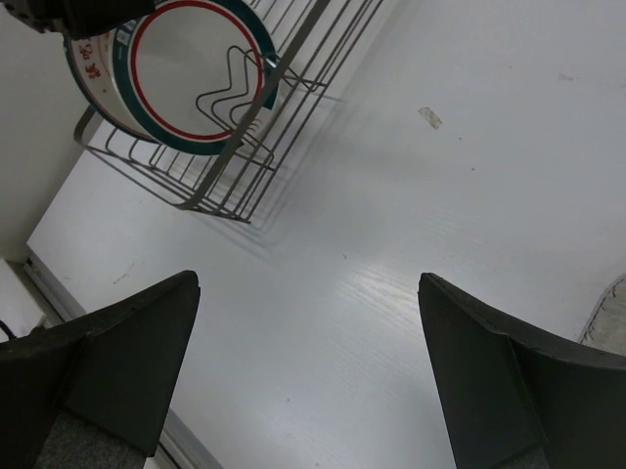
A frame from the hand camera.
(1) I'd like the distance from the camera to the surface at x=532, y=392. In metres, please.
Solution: 0.068 m
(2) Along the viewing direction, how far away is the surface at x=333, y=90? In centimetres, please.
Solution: 44.1 cm
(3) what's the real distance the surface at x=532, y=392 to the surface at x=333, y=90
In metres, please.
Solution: 0.420 m
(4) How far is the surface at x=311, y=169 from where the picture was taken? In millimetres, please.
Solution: 416 mm
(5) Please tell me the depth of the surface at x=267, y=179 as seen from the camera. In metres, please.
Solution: 0.440 m
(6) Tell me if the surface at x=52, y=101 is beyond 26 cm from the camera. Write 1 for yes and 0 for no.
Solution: 1
